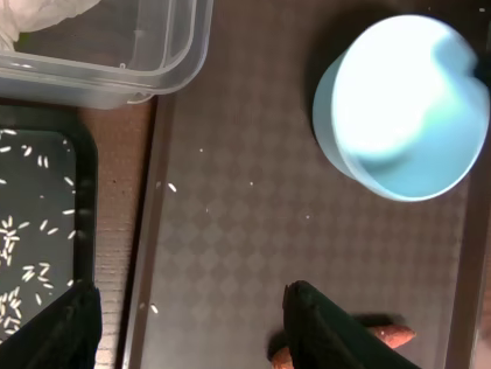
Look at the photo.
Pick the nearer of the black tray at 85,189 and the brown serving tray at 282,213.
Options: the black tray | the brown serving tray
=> the black tray
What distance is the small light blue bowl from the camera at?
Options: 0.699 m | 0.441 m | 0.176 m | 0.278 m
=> 0.278 m
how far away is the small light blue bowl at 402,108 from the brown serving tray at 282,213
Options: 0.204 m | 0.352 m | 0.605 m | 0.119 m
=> 0.119 m
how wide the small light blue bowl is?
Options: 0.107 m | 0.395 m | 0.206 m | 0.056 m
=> 0.107 m
